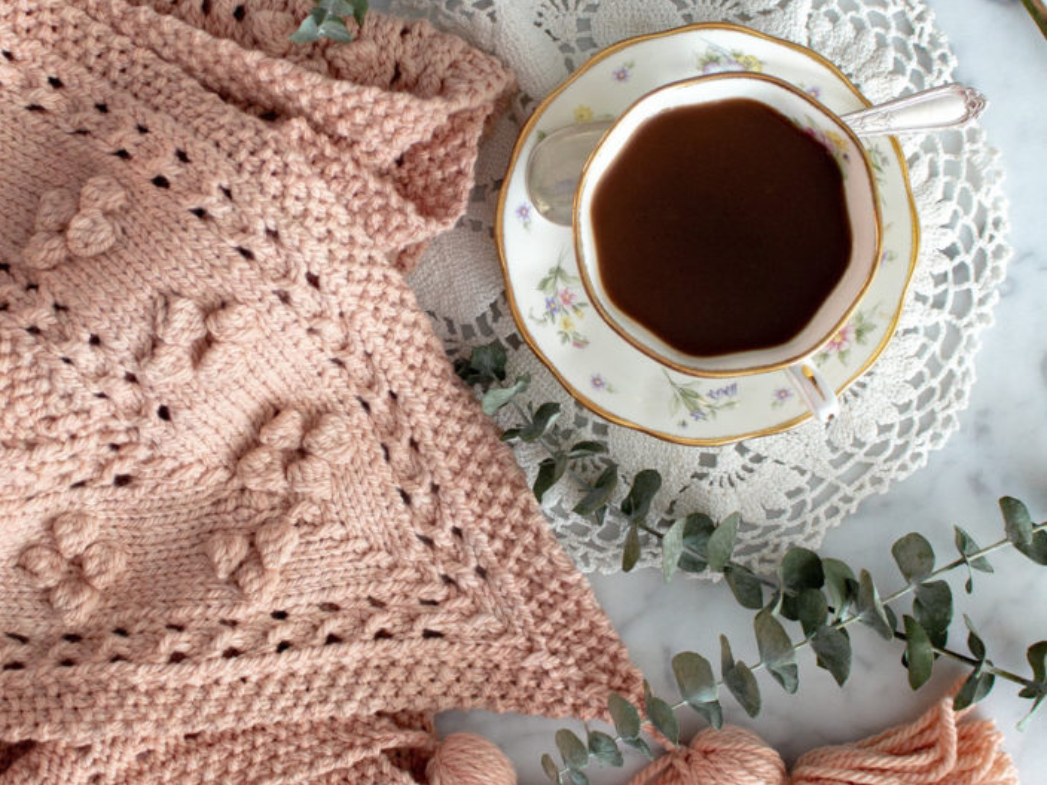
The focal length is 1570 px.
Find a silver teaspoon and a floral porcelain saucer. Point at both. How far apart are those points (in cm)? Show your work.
Silver teaspoon: at (872, 119), depth ~ 49.5 cm
Floral porcelain saucer: at (588, 332), depth ~ 52.0 cm
Difference across the image ~ 10.9 cm
Depth difference = 52.0 - 49.5 = 2.5 cm
Distance = sqrt(difference across the image**2 + depth difference**2) = sqrt(10.9**2 + 2.5**2) = 11.2 cm
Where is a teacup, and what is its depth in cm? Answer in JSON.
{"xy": [729, 228], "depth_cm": 49.4}
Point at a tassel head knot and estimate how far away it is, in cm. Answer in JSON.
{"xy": [733, 773], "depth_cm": 53.0}
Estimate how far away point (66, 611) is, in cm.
52.8
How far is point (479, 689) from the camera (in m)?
0.539
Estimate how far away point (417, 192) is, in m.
0.519
